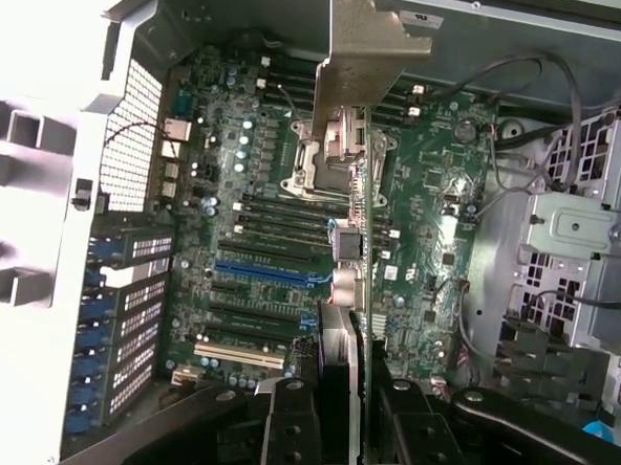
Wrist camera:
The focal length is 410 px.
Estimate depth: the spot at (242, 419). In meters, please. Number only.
0.099
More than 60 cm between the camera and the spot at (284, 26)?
No
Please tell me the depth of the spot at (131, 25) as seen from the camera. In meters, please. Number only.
0.262
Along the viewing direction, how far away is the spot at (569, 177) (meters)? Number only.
0.323
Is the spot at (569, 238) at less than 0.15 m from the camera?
No
